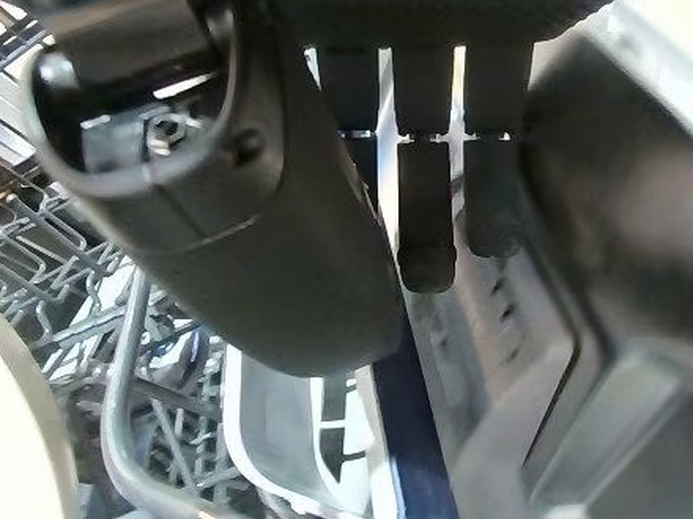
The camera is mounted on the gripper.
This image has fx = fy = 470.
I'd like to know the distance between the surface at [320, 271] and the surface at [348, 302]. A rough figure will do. 1 cm
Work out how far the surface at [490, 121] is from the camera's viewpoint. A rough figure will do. 11 cm
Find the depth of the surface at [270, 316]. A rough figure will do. 7 cm
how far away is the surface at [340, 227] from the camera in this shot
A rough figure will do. 7 cm
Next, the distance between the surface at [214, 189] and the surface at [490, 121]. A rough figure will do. 8 cm
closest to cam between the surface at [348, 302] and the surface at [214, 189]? The surface at [214, 189]
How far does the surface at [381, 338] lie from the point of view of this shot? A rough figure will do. 9 cm
